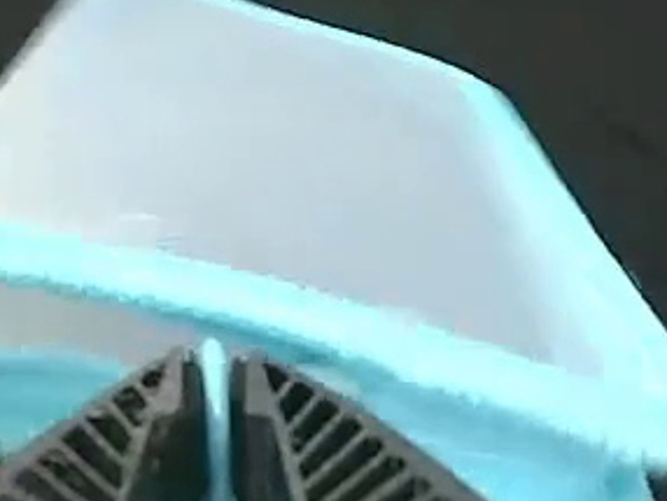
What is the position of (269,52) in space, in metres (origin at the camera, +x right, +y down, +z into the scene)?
(-0.019, -0.059, 0.312)

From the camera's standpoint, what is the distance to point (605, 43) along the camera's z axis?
13.95 inches

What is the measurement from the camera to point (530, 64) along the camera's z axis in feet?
1.126

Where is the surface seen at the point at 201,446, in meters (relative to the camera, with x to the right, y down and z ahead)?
(-0.015, 0.023, 0.123)

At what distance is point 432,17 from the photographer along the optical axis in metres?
0.348

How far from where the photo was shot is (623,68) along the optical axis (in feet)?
1.145

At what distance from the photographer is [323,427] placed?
0.111 metres

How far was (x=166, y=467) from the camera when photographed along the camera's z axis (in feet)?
0.370

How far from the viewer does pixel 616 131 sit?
0.332m

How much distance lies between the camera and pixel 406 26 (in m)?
0.343

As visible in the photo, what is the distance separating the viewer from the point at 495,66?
340 mm

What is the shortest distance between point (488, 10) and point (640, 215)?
9.0 cm

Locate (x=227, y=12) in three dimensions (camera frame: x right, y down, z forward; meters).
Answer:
(-0.032, -0.073, 0.320)
